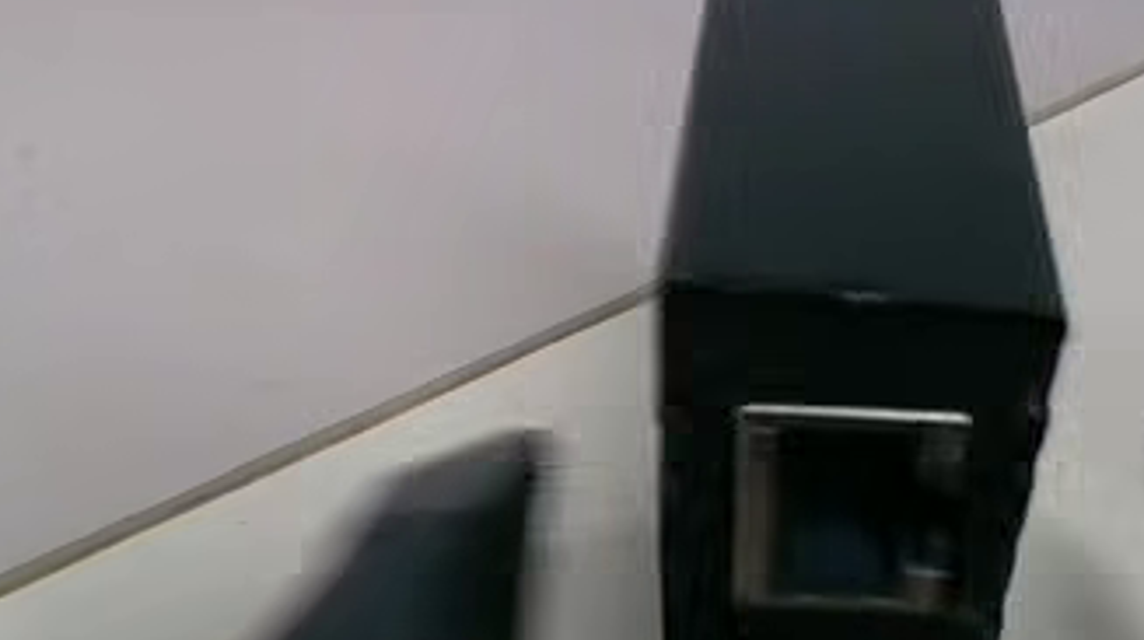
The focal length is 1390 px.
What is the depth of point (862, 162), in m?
0.079
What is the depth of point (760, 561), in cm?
7.8
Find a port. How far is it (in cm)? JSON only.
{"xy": [855, 515], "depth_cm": 7.9}
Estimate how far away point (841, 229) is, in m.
0.074
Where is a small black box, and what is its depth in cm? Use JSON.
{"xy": [855, 267], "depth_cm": 7.1}
